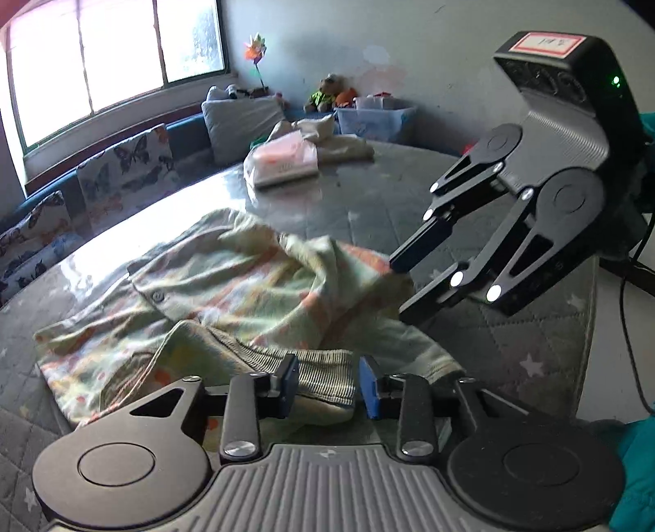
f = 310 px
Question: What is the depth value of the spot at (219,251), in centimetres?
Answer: 35.3

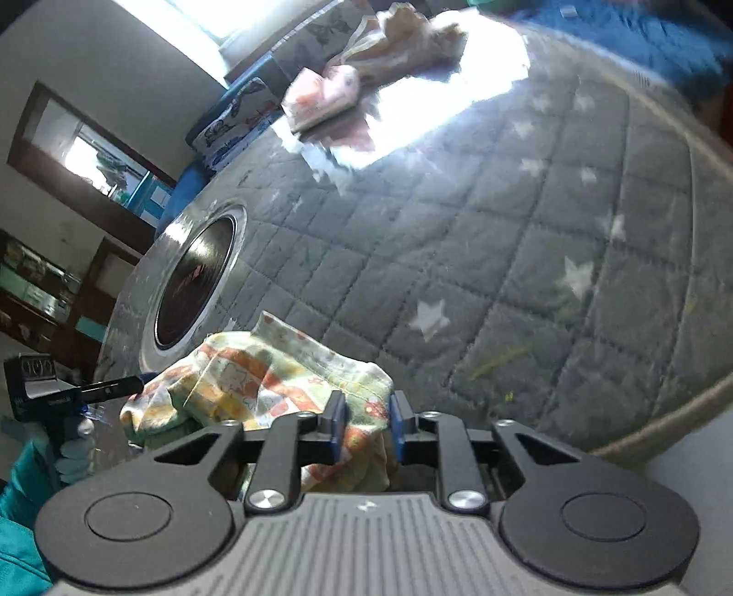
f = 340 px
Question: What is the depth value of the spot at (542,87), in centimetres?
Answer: 22.2

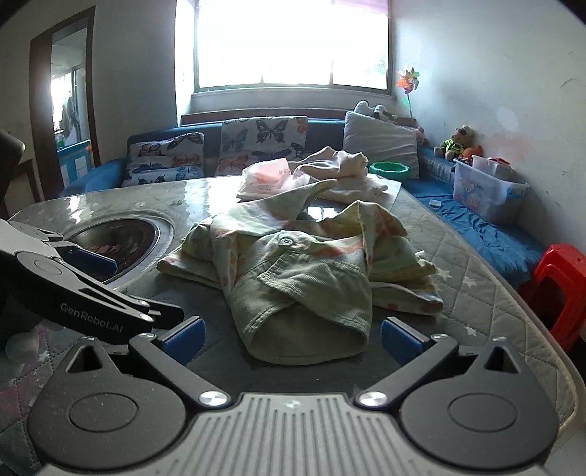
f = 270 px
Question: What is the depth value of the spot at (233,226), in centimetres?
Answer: 28.9

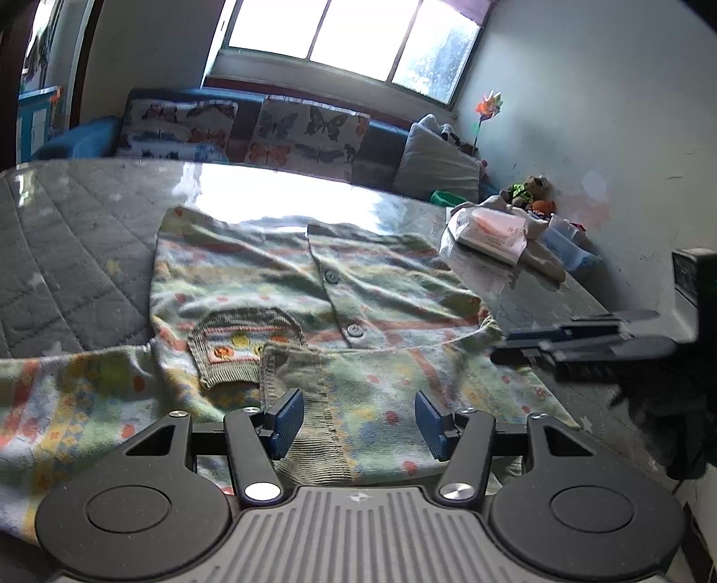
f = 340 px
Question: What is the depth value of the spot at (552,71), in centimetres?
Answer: 159.7

